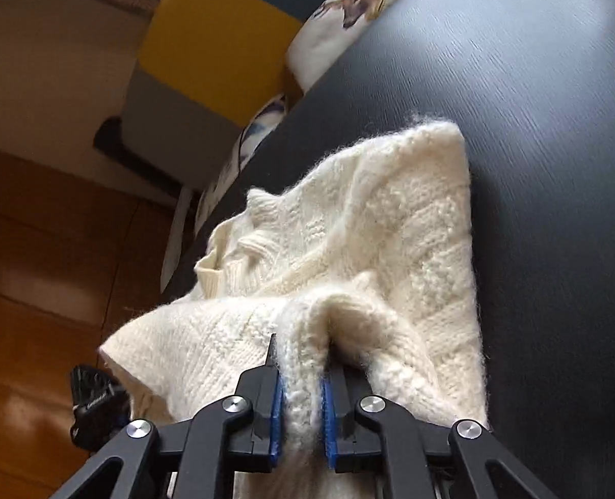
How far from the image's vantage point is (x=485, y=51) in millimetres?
113

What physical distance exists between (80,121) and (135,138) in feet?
1.28

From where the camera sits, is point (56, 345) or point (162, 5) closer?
point (162, 5)

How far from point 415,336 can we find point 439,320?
13 mm

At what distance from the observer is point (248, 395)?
8.5cm

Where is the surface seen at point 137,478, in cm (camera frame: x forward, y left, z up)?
(4.7, 3.7, -4.9)

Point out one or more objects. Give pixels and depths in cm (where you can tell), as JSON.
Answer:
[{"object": "cream knitted sweater", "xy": [406, 219], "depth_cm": 12.0}, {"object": "deer-print cushion", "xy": [355, 5], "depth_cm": 43.4}, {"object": "black leather sofa seat", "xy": [559, 107]}, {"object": "yellow-and-teal cushion", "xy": [222, 30], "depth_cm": 64.7}]

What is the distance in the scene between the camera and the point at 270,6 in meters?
0.59

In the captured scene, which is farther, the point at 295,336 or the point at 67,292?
the point at 67,292

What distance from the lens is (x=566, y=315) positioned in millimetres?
69

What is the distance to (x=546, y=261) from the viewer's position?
79mm

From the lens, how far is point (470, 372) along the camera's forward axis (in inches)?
3.58

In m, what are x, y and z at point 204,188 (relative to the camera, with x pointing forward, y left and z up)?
(1.125, 0.386, 0.232)

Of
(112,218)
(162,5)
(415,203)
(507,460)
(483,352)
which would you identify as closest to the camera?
(507,460)

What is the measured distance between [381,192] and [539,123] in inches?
2.82

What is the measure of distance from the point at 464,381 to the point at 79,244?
1.60 meters

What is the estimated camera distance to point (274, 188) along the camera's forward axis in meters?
0.28

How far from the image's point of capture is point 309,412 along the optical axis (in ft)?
0.29
